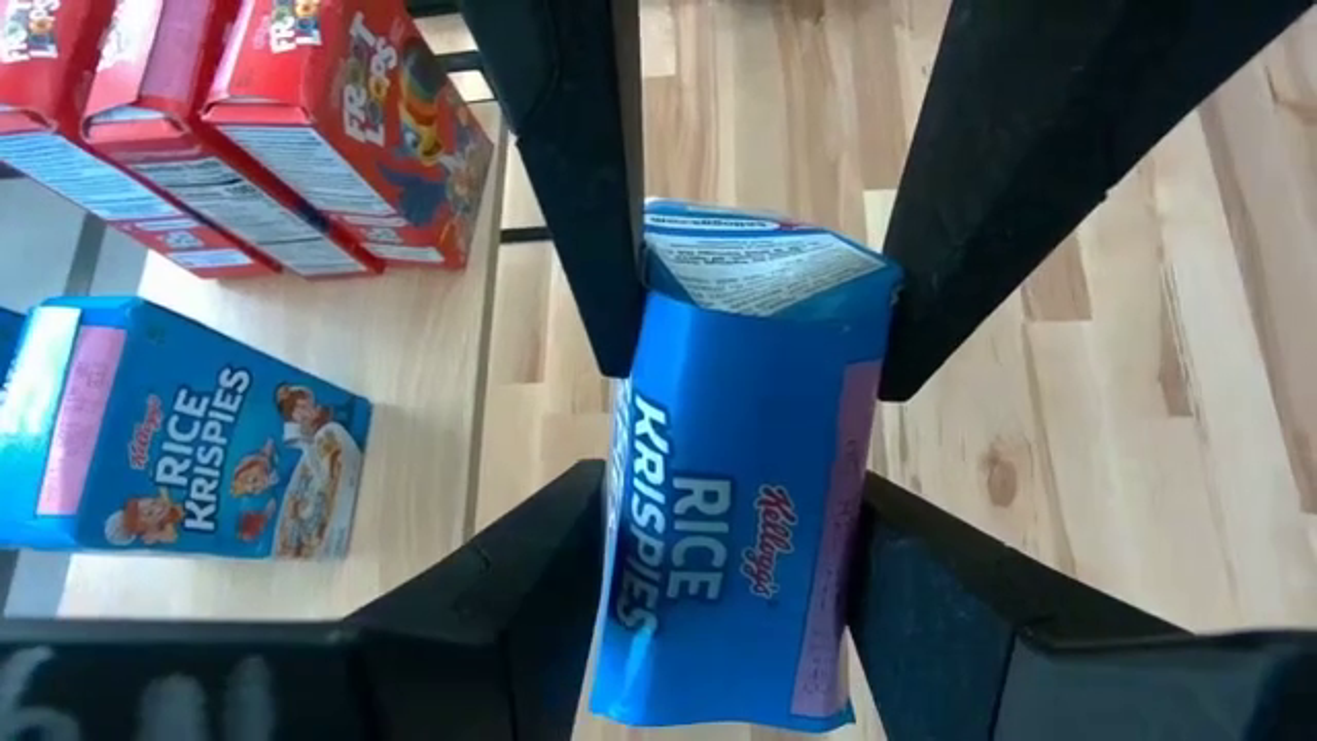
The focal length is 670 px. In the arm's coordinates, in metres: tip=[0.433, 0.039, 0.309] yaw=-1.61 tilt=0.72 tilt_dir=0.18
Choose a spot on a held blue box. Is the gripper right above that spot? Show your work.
Held blue box: at (731, 517)
Going straight down, the gripper lands at: (724, 492)
Gap right in the picture ~ 0.003 m
Gap up in the picture ~ -0.008 m
Picture right, in the arm's axes = (cos(yaw), sin(yaw)) = (cos(-1.61), sin(-1.61)) = (-0.039, -0.999)
Picture up, in the arm's axes = (-sin(yaw), cos(yaw)) = (0.999, -0.039)
Move = gap right * picture right + gap up * picture up = 0.003 * (-0.039, -0.999) + (-0.008) * (0.999, -0.039) = (-0.008, -0.003) m
Goal = tip + move = (0.433, 0.039) + (-0.008, -0.003) = (0.425, 0.036) m
Length of the move = sqrt((-0.008)**2 + (-0.003)**2) = 0.009 m
Lined up (within 0.02 m)? 0.009 < 0.02, so yes
